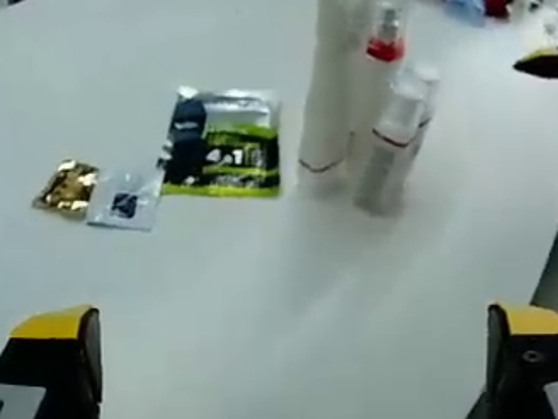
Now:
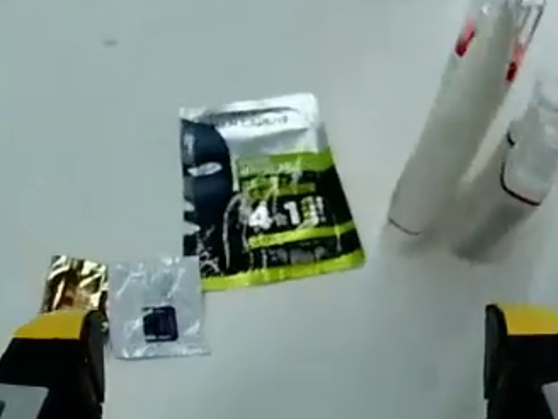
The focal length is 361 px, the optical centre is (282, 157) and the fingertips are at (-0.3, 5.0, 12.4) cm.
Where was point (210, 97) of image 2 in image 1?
[205, 85]
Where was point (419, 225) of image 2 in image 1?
[319, 163]
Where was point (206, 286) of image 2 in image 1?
[164, 190]
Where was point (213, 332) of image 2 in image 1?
[162, 218]
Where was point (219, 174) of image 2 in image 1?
[195, 129]
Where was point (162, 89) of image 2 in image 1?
[169, 74]
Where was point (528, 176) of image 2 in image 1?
[393, 123]
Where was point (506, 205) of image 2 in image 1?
[380, 149]
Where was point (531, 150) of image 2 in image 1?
[395, 104]
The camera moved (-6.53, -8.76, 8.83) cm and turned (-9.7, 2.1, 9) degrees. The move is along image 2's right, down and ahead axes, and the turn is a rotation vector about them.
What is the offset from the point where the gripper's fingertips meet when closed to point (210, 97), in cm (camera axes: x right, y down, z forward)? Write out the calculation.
In image 1: (205, 85)
Lens distortion: small
Corrected for the turn = (205, 85) rotated by (9.7, -2.1, -9) degrees = (171, 33)
Shift in y = 33 − 97 = -64 px
Pixels from centre = 33 − 157 = -124 px
Depth = (focal length × move down − pixels from centre × move ahead) / shift = (361 × (-8.76) − (-124) × 8.83) / (-64) = (-3162.36 − (-1094.92)) / (-64) = -2067.44 / (-64) = 32.3 cm
Right of the camera ≈ -6.6 cm
Down from the camera ≈ -5.5 cm
From the fingertips = (right, down, depth) − fingertips = (-6.6, -5.5, 32.3) − (-0.3, 5.0, 12.4) = (-6.3, -10.5, 19.9) cm
Between the fingers? no
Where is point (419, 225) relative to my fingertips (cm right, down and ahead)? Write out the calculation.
In image 1: (319, 163)
Lens distortion: small
Corrected for the turn = (319, 163) rotated by (9.7, -2.1, -9) degrees = (302, 97)
Shift in y = 97 − 225 = -128 px
Pixels from centre = 97 − 157 = -60 px
Depth = (focal length × move down − pixels from centre × move ahead) / shift = (361 × (-8.76) − (-60) × 8.83) / (-128) = (-3162.36 − (-529.8)) / (-128) = -2632.56 / (-128) = 20.6 cm
Right of the camera ≈ 8.3 cm
Down from the camera ≈ 4.1 cm
From the fingertips = (right, down, depth) − fingertips = (8.3, 4.1, 20.6) − (-0.3, 5.0, 12.4) = (8.6, -0.9, 8.2) cm
Between the fingers? no
